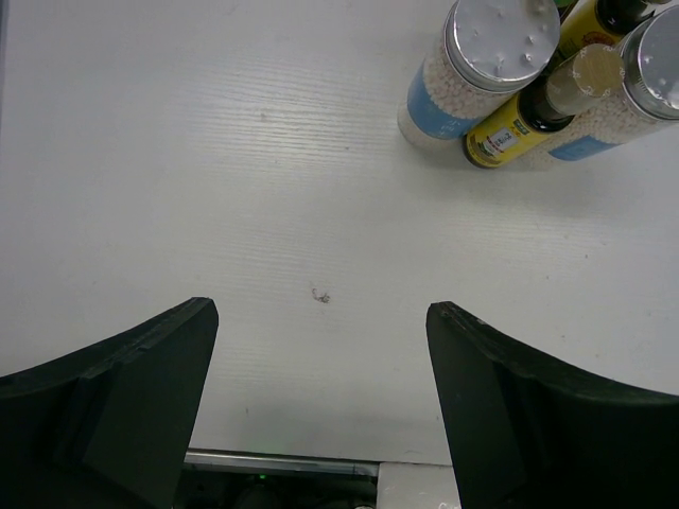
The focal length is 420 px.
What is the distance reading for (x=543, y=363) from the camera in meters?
0.09

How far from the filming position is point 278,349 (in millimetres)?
350

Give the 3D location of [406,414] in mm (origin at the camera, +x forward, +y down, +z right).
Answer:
(355, 131, 61)

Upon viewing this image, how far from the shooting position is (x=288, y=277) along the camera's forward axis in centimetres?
35.0

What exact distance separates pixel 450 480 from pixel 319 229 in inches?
9.65

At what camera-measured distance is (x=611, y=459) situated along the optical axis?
5.6 cm

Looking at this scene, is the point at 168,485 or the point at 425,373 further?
the point at 425,373

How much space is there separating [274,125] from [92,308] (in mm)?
216

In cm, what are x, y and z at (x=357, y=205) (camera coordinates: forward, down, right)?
(35.1, -4.7, 1.8)

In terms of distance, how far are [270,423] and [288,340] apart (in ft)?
0.24

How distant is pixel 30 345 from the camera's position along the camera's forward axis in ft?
1.13

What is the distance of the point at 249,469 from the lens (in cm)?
35.3

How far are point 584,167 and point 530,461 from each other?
0.35m

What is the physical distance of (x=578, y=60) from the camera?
20.5 cm

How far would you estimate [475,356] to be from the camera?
10.4 cm

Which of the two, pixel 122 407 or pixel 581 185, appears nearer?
pixel 122 407

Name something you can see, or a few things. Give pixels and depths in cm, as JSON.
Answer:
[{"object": "yellow-labelled bottle", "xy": [532, 111], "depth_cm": 24.7}, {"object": "jar", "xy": [477, 69], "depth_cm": 20.6}]

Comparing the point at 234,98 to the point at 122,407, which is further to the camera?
the point at 234,98
